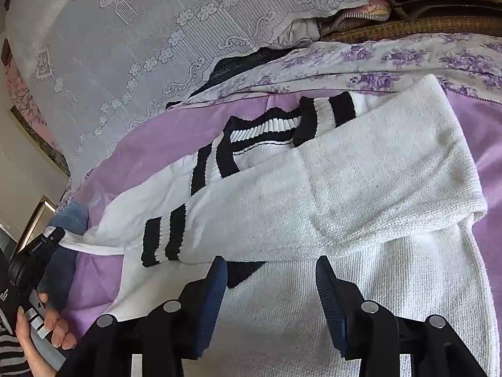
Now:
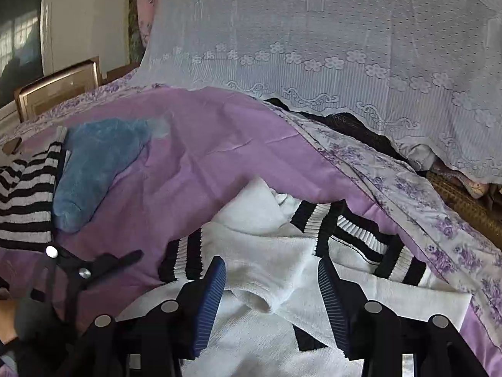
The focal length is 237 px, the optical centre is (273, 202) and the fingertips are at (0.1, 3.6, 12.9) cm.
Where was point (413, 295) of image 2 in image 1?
[355, 129]
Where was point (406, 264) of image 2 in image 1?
[328, 111]
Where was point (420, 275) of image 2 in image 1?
[352, 107]
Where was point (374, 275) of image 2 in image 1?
[293, 148]
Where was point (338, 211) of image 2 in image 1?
[230, 129]
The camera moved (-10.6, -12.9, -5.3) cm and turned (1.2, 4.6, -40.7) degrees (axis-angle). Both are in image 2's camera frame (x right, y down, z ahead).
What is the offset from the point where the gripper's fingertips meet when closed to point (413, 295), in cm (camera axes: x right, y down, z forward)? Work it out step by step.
In image 1: (355, 129)
Lens distortion: too large to triangulate
Depth ≈ 26.3 cm
Right of the camera ≈ 19.2 cm
Down from the camera ≈ 12.7 cm
Offset = (right, down, depth) - fingertips = (19.2, 12.7, 26.3) - (0.1, 3.6, 12.9) = (19.1, 9.1, 13.4) cm
Is that point where the fingertips would close? no
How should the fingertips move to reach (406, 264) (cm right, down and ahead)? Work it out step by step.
In image 1: (328, 111)
Lens distortion: too large to triangulate
Depth ≈ 30.0 cm
Right of the camera ≈ 19.7 cm
Down from the camera ≈ 9.0 cm
Offset = (right, down, depth) - fingertips = (19.7, 9.0, 30.0) - (0.1, 3.6, 12.9) = (19.6, 5.4, 17.1) cm
Is that point where the fingertips would close? no
